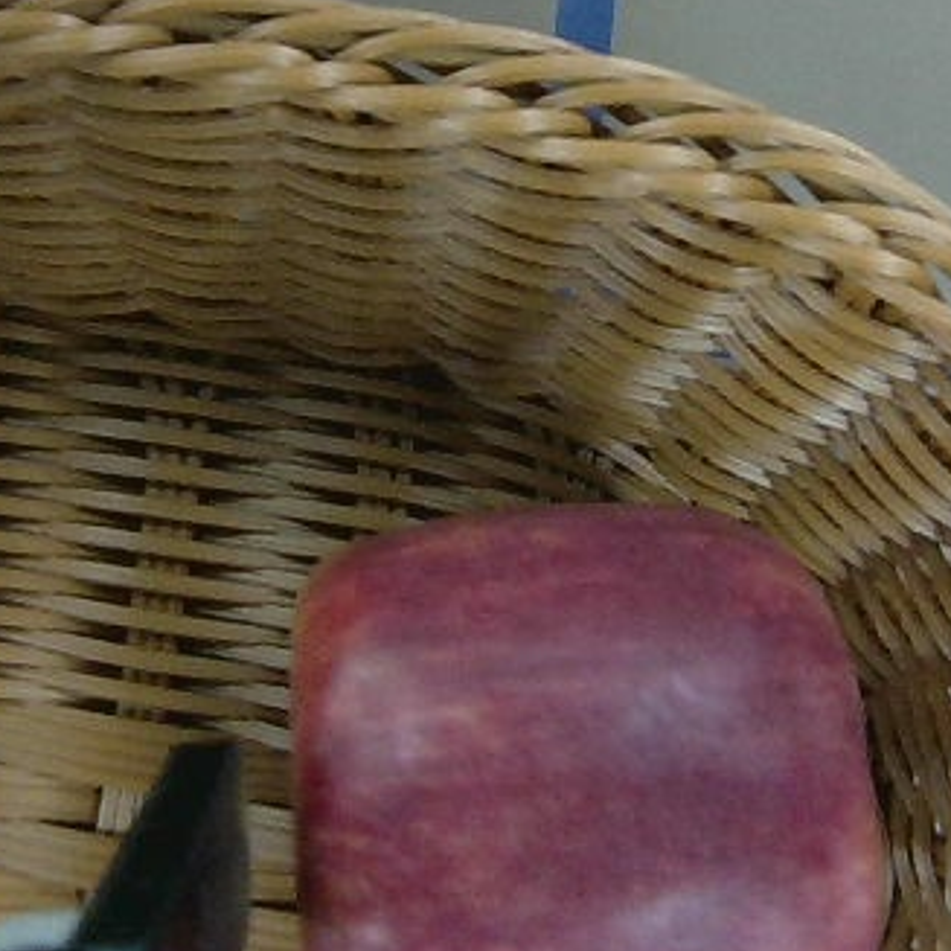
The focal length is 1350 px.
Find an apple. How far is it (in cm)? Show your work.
Pixel: (580, 725)
Edge pixels: (298, 745), (865, 745)
Apparent size = 865 - 298 = 567 px
Real size ≈ 7.3 cm
Distance = focal length * real size / apparent size = 1350 * 7.3 / 567 = 17.4 cm
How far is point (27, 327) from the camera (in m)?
0.216
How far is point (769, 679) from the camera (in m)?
0.170
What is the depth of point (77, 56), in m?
0.166
